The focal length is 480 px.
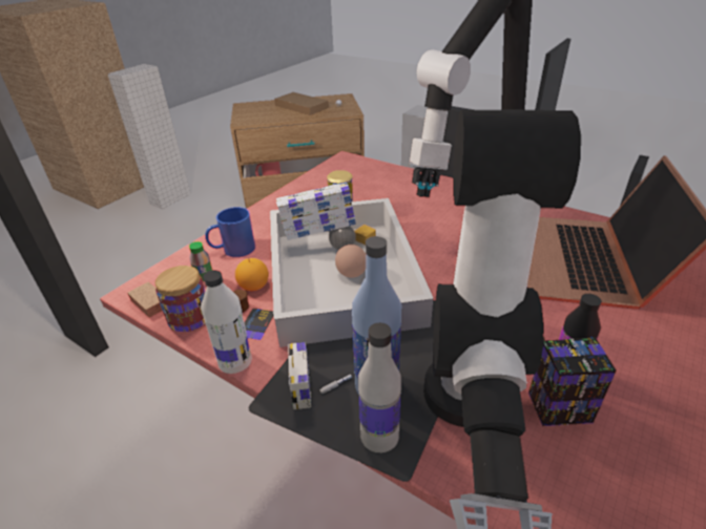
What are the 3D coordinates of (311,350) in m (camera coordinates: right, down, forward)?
(-0.079, 0.163, 0.911)

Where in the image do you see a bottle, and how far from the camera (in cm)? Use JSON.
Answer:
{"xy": [200, 258], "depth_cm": 103.9}

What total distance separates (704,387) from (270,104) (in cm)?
179.4

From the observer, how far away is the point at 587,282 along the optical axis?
3.377 ft

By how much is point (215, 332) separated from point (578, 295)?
2.390ft

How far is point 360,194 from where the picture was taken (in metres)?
1.407

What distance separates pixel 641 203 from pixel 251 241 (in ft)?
3.023

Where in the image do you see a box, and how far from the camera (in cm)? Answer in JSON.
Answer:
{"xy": [316, 211], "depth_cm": 109.3}

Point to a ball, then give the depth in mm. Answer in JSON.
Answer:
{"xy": [341, 237], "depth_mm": 1125}

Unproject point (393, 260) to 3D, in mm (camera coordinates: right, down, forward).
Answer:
(95, -9, 1129)

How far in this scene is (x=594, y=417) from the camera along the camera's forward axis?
0.755 metres

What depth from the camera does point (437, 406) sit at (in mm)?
765

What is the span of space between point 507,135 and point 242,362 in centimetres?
61.8

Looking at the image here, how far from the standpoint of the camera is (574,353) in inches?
28.24

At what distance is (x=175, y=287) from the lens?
2.976 ft

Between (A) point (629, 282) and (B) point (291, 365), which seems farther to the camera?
(A) point (629, 282)

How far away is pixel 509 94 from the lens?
109.5cm

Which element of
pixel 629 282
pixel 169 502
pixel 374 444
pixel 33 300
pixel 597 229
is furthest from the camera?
pixel 33 300

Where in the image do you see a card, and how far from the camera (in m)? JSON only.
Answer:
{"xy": [257, 322], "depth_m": 0.979}

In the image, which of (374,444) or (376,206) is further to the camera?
(376,206)

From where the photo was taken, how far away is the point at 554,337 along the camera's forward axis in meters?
0.920
